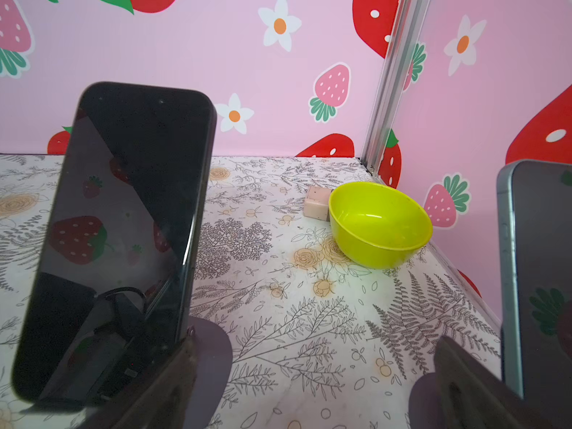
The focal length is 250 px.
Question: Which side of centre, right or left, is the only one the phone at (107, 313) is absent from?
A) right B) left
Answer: A

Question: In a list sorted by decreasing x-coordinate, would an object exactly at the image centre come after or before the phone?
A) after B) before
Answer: B

